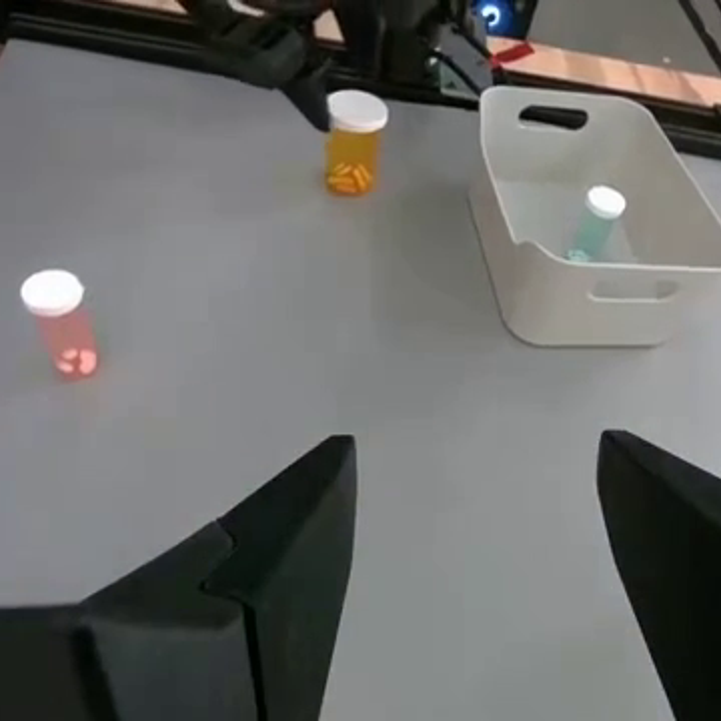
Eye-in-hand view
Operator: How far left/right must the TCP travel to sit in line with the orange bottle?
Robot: 6.0 cm to the left.
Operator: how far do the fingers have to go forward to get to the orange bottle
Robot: 39.7 cm or so.
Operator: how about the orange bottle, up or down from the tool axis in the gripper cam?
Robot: Up from the camera's view.
